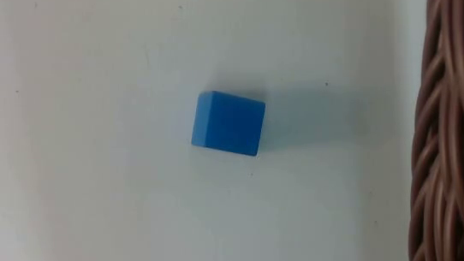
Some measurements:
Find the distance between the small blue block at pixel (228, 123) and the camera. Approx. 267 millimeters
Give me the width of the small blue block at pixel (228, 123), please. Approx. 37 millimeters
